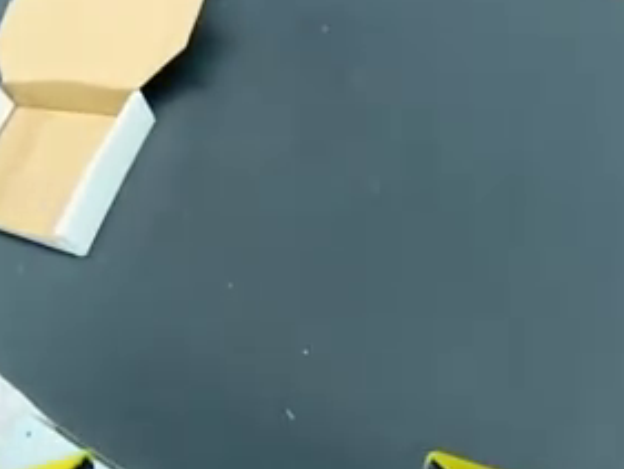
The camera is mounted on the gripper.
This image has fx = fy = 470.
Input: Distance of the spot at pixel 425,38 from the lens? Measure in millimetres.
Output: 415
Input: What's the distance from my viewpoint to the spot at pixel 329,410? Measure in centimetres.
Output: 29.2
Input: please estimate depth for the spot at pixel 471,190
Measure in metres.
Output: 0.347
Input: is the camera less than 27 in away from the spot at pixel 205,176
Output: Yes
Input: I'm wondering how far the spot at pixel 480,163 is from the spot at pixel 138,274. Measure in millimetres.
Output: 283
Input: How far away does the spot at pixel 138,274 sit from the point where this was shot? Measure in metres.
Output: 0.339
